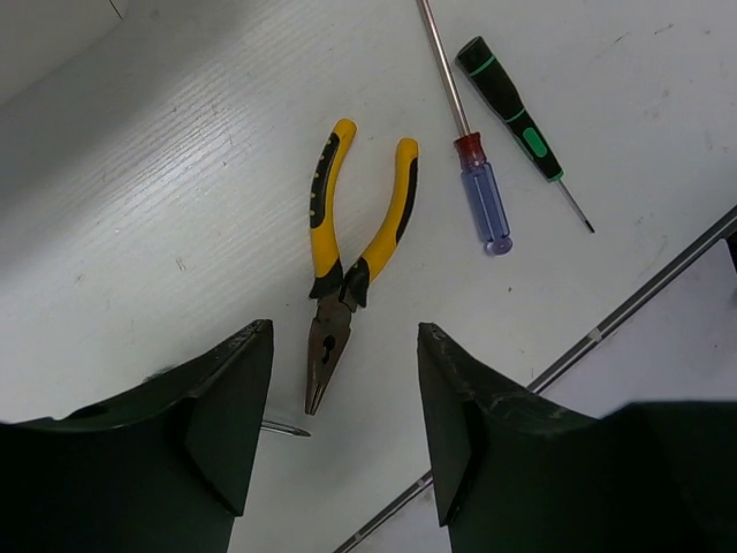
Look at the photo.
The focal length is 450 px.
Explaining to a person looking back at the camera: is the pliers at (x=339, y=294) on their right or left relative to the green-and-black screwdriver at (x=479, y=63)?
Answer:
Right
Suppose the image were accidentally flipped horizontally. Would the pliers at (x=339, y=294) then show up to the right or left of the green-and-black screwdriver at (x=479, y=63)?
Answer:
Right
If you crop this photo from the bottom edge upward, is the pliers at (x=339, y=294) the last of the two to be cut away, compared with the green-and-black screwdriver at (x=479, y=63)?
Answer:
No
